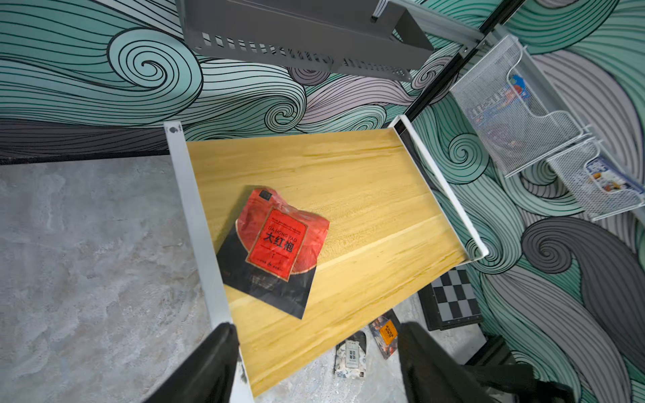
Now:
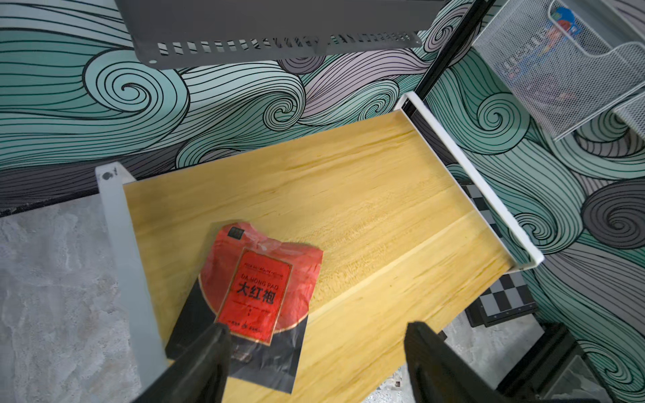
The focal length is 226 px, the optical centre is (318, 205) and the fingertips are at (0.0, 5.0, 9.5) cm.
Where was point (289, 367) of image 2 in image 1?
[301, 300]
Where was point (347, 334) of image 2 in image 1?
[344, 285]
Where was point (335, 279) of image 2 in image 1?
[337, 244]
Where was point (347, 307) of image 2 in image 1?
[345, 266]
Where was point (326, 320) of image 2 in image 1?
[329, 273]
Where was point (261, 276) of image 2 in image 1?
[284, 230]
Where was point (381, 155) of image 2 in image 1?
[376, 160]
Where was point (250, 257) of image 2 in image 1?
[276, 214]
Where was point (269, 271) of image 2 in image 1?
[290, 227]
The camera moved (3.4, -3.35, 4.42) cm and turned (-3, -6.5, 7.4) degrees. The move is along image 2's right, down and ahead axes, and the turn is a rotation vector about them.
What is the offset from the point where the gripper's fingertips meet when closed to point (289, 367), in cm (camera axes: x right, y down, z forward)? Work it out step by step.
In image 1: (301, 300)
Lens distortion: small
With the camera's turn undone = (301, 300) rotated by (3, 6.5, -7.4) degrees = (338, 286)
Shift in y = 286 - 367 = -81 px
Pixels from centre = 286 - 205 = 81 px
Depth = (focal length * move down - pixels from centre * move ahead) / shift = (226 * (-3.35) - 81 * 4.42) / (-81) = (-757.1 - 358.02) / (-81) = -1115.12 / (-81) = 13.8 cm
Right of the camera: about -1.8 cm
Down from the camera: about 9.3 cm
Offset = (right, down, depth) - fingertips = (-1.8, 9.3, 13.8) - (0.0, 5.0, 9.5) = (-1.8, 4.3, 4.3) cm
Between the fingers? no
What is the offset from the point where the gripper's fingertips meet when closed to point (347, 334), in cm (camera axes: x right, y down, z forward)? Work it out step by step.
In image 1: (344, 285)
Lens distortion: small
With the camera's turn undone = (344, 285) rotated by (3, 6.5, -7.4) degrees = (379, 268)
Shift in y = 268 - 334 = -66 px
Pixels from centre = 268 - 205 = 63 px
Depth = (focal length * move down - pixels from centre * move ahead) / shift = (226 * (-3.35) - 63 * 4.42) / (-66) = (-757.1 - 278.46) / (-66) = -1035.56 / (-66) = 15.7 cm
Right of the camera: about 2.0 cm
Down from the camera: about 8.4 cm
Offset = (right, down, depth) - fingertips = (2.0, 8.4, 15.7) - (0.0, 5.0, 9.5) = (2.0, 3.4, 6.2) cm
Between the fingers? no
